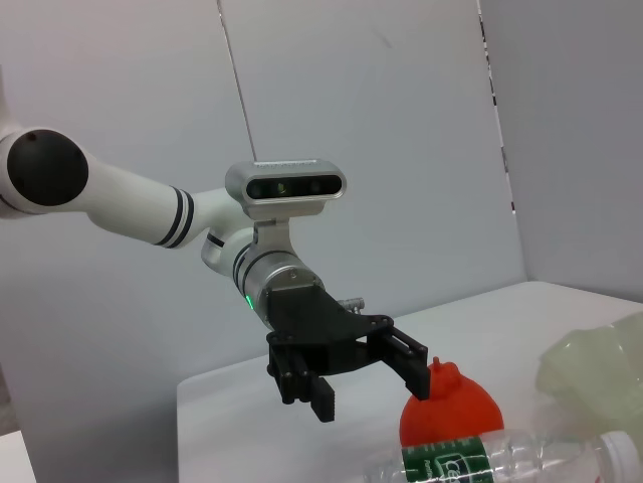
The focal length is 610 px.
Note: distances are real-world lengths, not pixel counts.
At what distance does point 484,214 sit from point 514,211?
5.4 centimetres

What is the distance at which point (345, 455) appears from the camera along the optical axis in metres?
0.55

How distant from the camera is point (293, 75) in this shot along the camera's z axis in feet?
2.92

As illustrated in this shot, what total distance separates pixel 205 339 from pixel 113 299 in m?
0.14

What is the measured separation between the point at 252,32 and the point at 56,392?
1.867ft

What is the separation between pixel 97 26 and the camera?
809 millimetres

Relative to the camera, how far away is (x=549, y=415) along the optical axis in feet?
1.80

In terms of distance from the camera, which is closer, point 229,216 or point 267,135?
point 229,216

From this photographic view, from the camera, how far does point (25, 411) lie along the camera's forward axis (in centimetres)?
83.6

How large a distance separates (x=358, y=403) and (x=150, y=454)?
15.12 inches

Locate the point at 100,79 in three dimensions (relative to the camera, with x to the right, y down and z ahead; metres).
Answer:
(-0.303, -0.217, 0.818)

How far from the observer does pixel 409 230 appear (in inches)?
38.06

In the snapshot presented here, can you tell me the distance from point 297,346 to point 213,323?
487 mm

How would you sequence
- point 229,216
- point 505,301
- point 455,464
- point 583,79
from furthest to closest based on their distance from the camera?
point 505,301
point 583,79
point 229,216
point 455,464

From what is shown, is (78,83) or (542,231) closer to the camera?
(78,83)

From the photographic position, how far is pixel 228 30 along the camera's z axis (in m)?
0.86

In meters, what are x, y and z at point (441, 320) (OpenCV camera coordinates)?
(0.169, 0.116, 0.909)

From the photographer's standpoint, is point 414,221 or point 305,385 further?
point 414,221

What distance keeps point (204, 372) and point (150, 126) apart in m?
0.36

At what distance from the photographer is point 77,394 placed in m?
0.85

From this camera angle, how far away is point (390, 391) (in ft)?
2.22

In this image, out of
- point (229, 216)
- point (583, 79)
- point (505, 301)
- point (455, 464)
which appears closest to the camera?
point (455, 464)

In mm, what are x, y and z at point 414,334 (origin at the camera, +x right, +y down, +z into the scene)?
(123, 131, 868)
